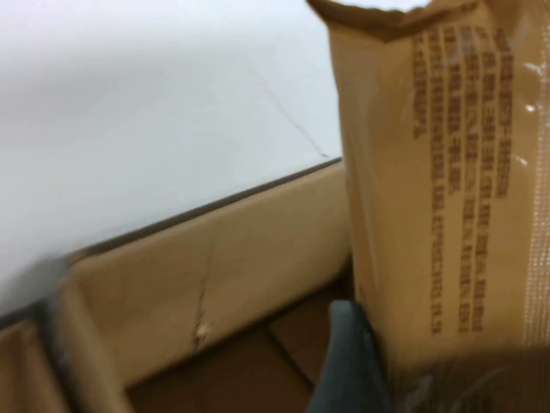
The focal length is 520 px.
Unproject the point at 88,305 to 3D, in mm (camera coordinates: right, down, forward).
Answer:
(-95, 48, 273)

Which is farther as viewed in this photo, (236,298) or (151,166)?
(236,298)

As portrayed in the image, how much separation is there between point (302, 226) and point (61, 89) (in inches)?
8.04

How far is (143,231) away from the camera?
279 millimetres

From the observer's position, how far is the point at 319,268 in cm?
44.1

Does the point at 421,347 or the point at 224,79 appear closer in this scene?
the point at 421,347

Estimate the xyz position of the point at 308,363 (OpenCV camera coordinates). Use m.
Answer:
(0.032, 0.129, 0.446)

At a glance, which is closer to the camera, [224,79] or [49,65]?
[49,65]

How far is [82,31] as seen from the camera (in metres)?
0.180

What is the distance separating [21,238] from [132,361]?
0.497 ft

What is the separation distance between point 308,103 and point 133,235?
0.119 metres

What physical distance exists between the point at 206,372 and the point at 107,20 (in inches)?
12.22

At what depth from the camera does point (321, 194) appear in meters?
0.350

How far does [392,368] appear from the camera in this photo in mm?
82

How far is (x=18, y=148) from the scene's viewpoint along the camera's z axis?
0.197 metres

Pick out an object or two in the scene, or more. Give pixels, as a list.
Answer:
- packet (437, 171)

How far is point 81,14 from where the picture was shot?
176 mm

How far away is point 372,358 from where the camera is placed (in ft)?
0.286
